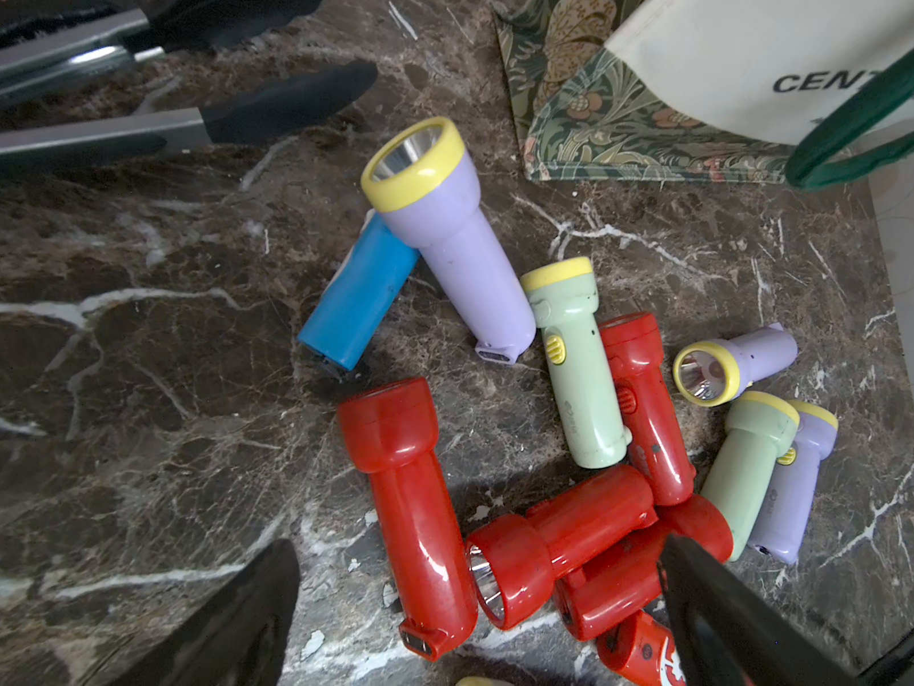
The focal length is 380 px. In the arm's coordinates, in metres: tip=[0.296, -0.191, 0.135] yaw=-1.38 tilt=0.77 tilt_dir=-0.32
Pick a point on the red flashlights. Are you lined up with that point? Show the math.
Red flashlights: pixel (411, 492)
Spot straight below the gripper: (394, 495)
Gap right in the image ≈ 0.007 m
Gap up in the image ≈ 0.002 m
Image right, in the arm's axes = (cos(yaw), sin(yaw)) = (cos(-1.38), sin(-1.38)) = (0.190, -0.982)
Image up, in the arm's axes = (-sin(yaw), cos(yaw)) = (0.982, 0.190)
Move = gap right · image right + gap up · image up = 0.007 · (0.190, -0.982) + 0.002 · (0.982, 0.190) = (0.003, -0.006) m
New position = tip + move = (0.296, -0.191) + (0.003, -0.006) = (0.299, -0.197) m
Length of the move = √(0.003² + (-0.006)²) = 0.007 m
Lined up (within 0.02 m)? 0.007 < 0.02, so yes
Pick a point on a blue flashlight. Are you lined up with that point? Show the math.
Blue flashlight: pixel (360, 298)
Spot straight below the gripper: (394, 495)
Gap right in the image ≈ -0.020 m
Gap up in the image ≈ 0.085 m
Image right, in the arm's axes = (cos(yaw), sin(yaw)) = (cos(-1.38), sin(-1.38)) = (0.190, -0.982)
Image up, in the arm's axes = (-sin(yaw), cos(yaw)) = (0.982, 0.190)
Move = gap right · image right + gap up · image up = -0.020 · (0.190, -0.982) + 0.085 · (0.982, 0.190) = (0.080, 0.036) m
New position = tip + move = (0.296, -0.191) + (0.080, 0.036) = (0.376, -0.155) m
Length of the move = √(0.080² + 0.036²) = 0.088 m
Lined up (within 0.02 m)? 0.088 ≥ 0.02, so no
